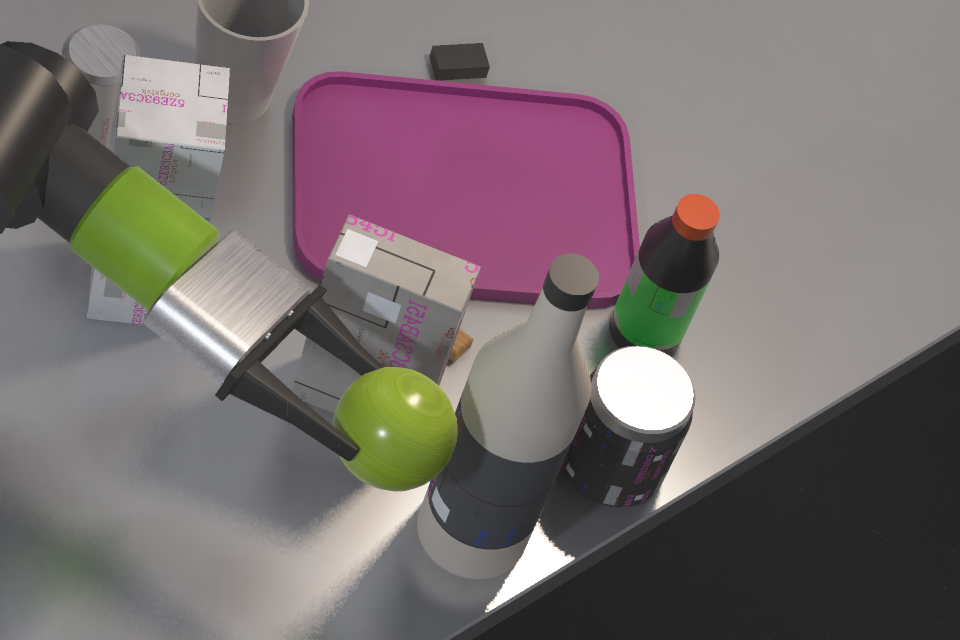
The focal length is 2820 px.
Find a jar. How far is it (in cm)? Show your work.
Location: (630, 427)
Edge pixels: (606, 505), (656, 349)
Size in pixels = sqrt((656 - 606)**2 + (505 - 349)**2) = 164 px
True size ~ 11.5 cm
Distance from the camera = focal length * true size / size in pixels = 2820 * 11.5 / 164 = 197.7 cm
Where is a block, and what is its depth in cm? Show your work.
Location: (459, 61)
Edge pixels: (431, 63), (487, 60)
Size in pixels = sqrt((487 - 431)**2 + (63 - 60)**2) = 56 px
True size ~ 4.3 cm
Distance from the camera = focal length * true size / size in pixels = 2820 * 4.3 / 56 = 216.5 cm
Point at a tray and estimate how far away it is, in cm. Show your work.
Location: (467, 176)
Edge pixels: (293, 173), (635, 206)
Size in pixels = sqrt((635 - 293)**2 + (206 - 173)**2) = 344 px
True size ~ 25.3 cm
Distance from the camera = focal length * true size / size in pixels = 2820 * 25.3 / 344 = 207.4 cm
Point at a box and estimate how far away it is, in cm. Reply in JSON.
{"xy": [387, 308], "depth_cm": 182.1}
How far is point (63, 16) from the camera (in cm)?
208.0
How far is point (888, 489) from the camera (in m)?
2.835
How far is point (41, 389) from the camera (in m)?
1.895
